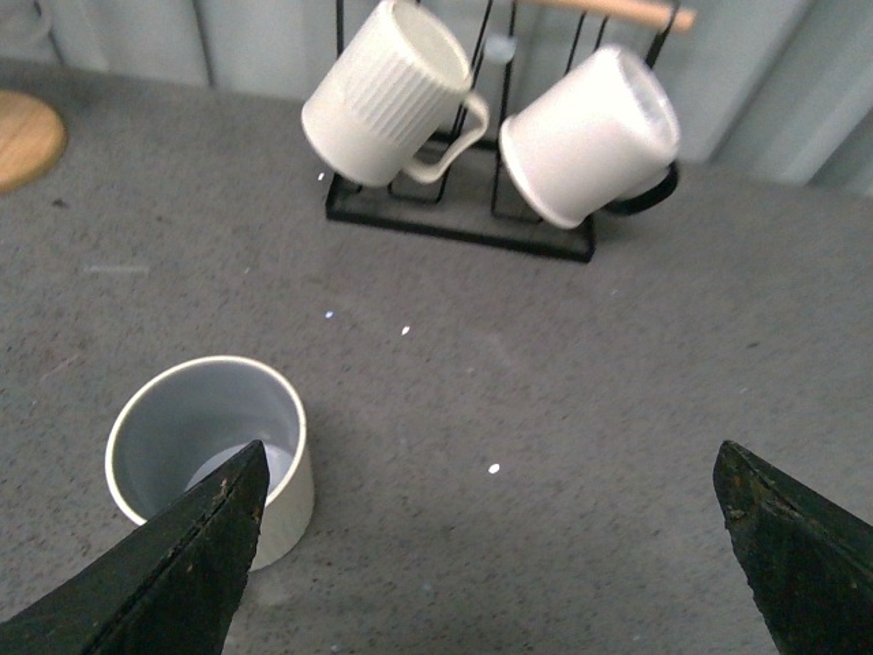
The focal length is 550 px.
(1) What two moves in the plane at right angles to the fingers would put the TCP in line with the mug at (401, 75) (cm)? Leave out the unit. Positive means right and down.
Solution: [-3.1, -4.1]
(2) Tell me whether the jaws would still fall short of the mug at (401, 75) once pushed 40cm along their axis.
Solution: Nope.
